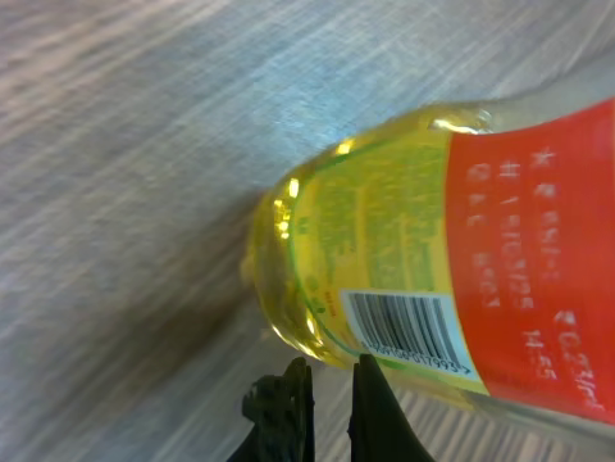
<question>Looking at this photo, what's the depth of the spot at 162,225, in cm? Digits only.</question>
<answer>11.8</answer>
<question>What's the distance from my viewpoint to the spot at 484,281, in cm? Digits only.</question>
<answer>7.0</answer>
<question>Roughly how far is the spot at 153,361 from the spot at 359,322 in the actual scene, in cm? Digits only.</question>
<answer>5.8</answer>
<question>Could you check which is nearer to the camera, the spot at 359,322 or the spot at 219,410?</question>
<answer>spot at 359,322</answer>
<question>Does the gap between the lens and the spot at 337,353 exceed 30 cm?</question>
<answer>Nope</answer>
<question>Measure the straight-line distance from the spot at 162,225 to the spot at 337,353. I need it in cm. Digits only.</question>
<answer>6.0</answer>
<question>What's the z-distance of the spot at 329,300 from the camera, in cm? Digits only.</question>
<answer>10.2</answer>
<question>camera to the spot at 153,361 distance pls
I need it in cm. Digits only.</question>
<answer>11.4</answer>
